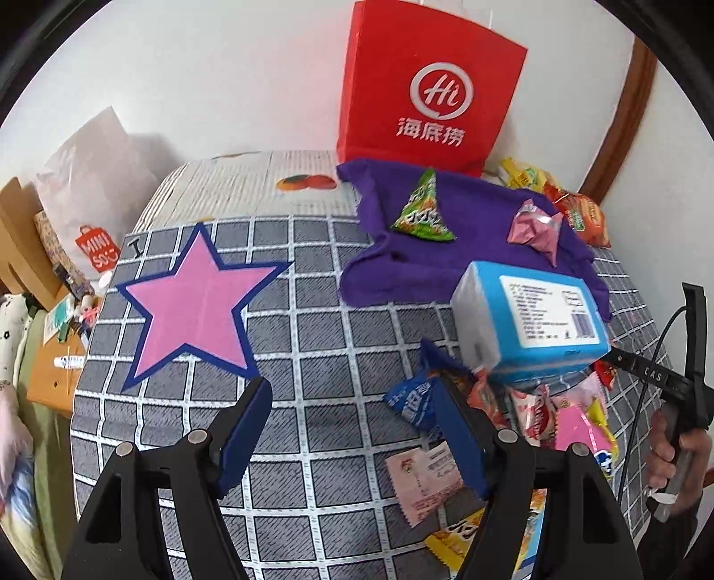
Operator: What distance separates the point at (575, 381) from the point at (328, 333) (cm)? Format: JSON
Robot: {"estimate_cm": 26.3}
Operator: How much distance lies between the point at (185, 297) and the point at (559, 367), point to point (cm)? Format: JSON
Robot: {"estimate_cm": 34.8}
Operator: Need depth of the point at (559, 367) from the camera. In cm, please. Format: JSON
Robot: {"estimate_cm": 19.2}
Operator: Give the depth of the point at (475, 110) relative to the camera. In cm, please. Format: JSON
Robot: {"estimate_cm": 26.9}
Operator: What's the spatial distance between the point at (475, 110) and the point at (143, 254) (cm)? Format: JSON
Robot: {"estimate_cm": 45.0}
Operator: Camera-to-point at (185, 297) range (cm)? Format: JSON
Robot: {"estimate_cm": 21.9}
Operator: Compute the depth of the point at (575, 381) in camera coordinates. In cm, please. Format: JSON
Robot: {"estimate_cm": 21.3}
